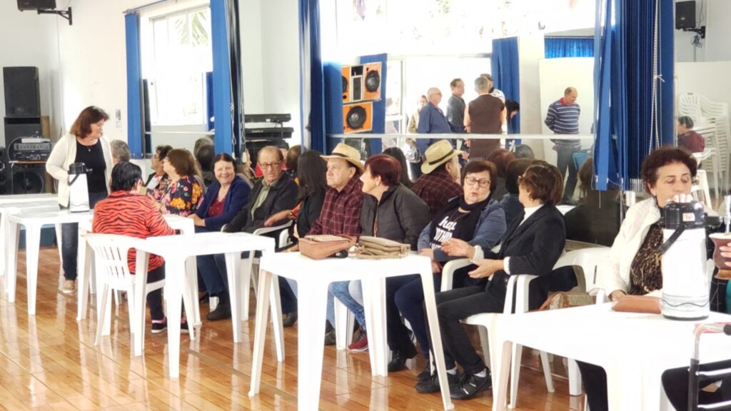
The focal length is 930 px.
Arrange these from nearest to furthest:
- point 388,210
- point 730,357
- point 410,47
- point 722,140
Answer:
point 730,357 → point 722,140 → point 388,210 → point 410,47

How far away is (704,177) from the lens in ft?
13.3

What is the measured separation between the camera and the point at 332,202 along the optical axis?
510cm

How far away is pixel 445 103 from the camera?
5.71 metres

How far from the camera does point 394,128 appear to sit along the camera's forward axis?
6223 mm

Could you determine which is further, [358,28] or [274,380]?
[358,28]

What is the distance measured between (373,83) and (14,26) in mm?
8432

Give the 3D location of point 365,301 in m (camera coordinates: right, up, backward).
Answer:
(0.00, -0.48, -4.61)

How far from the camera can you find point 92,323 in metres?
5.92

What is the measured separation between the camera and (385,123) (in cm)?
632

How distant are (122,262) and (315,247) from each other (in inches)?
60.8

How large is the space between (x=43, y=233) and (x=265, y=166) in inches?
194

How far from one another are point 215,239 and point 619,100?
2.17m

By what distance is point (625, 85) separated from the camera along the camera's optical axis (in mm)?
4293

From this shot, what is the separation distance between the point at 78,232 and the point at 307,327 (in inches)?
146

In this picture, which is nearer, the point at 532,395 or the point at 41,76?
the point at 532,395

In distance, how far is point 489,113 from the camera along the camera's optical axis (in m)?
5.35

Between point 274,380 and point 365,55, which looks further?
point 365,55

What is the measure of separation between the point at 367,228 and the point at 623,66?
59.7 inches

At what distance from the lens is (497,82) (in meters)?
5.27

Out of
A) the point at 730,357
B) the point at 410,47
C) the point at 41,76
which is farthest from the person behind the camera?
the point at 41,76

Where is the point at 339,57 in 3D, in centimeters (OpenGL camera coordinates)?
(-19, 109, -681)

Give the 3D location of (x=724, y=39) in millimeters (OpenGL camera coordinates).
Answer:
(1530, 706, -3949)
